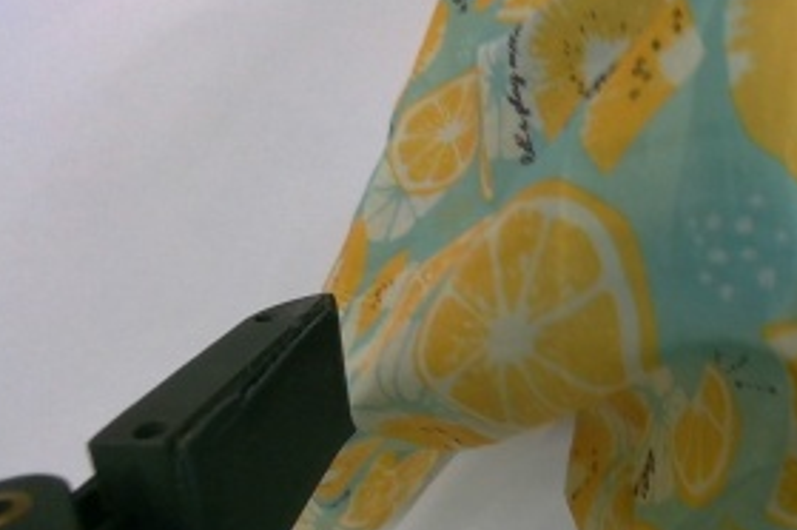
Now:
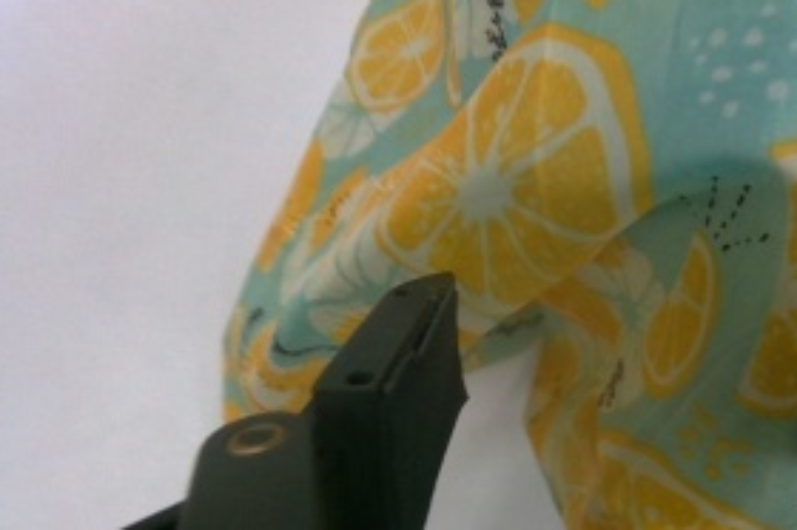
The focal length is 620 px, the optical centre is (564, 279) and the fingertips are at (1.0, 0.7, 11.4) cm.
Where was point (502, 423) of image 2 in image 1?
[542, 483]
